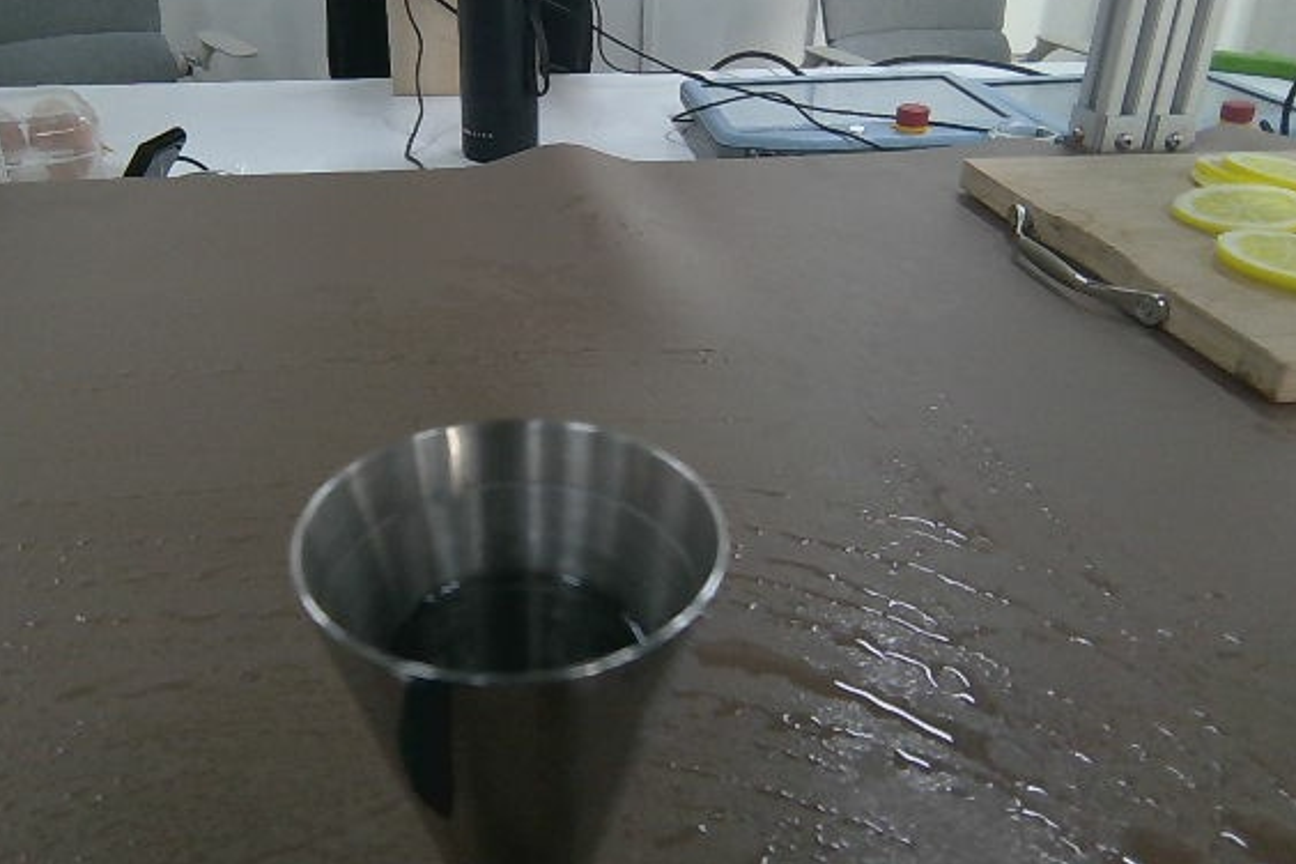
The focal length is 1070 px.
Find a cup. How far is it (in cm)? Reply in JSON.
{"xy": [502, 577], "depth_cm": 14.0}
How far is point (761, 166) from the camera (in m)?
0.62
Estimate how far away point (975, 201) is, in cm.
57.0
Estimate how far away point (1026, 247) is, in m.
0.49
